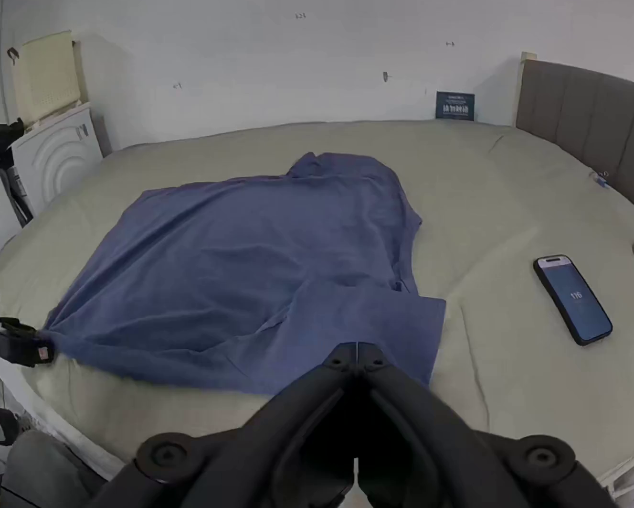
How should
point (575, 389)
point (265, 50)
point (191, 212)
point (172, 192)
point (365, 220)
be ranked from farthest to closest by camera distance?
point (265, 50) → point (172, 192) → point (191, 212) → point (365, 220) → point (575, 389)

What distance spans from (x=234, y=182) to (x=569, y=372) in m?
0.688

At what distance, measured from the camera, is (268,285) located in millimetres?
359

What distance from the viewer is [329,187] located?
1.722 ft

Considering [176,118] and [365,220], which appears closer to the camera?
[365,220]

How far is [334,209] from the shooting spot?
47.1 cm

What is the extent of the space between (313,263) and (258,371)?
0.540ft

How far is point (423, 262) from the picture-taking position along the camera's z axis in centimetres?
35.5

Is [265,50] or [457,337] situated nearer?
[457,337]

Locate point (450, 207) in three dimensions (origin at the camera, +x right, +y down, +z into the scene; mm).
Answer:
(238, -82, 438)

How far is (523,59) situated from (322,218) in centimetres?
111.9

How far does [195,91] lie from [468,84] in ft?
4.068

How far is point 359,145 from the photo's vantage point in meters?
0.736

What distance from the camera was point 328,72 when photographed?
949 mm

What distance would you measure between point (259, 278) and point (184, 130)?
121.3 cm

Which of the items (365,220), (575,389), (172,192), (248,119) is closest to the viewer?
(575,389)

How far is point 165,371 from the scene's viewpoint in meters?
0.268

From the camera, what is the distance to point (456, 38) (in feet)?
2.467

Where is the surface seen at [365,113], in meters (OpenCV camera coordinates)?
(0.196, -0.597, 1.037)

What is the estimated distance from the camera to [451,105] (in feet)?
3.085

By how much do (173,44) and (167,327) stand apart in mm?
1314

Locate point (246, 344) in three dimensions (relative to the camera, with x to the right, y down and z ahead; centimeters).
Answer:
(-8.1, 10.2, 29.1)

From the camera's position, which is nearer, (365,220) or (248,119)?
(365,220)
